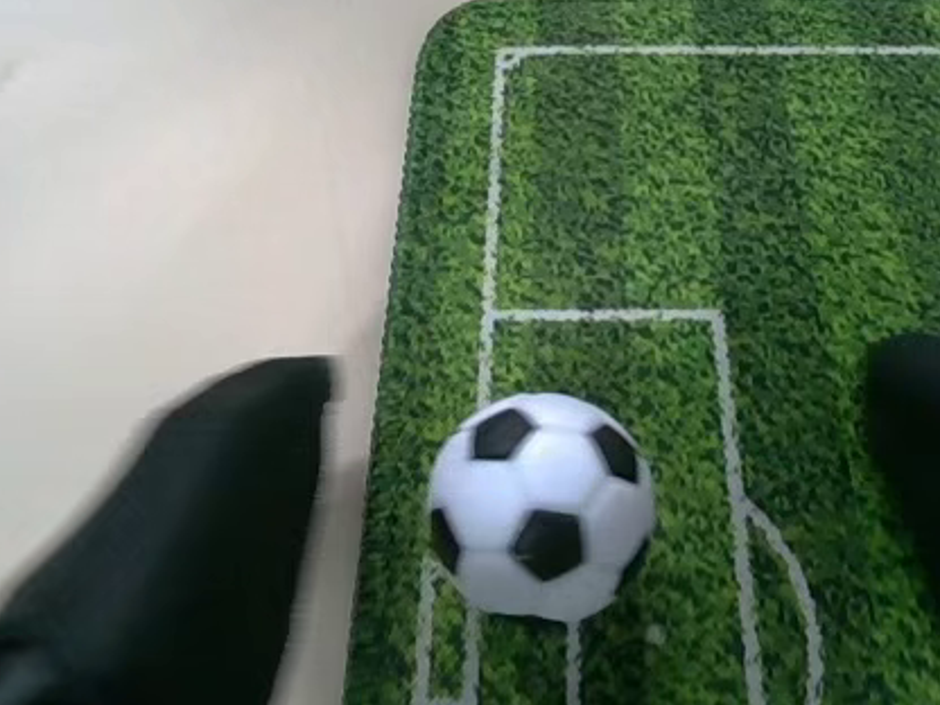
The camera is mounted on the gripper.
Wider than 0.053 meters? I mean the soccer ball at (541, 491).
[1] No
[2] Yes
1
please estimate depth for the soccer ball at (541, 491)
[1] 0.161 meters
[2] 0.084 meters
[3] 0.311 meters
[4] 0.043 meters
2
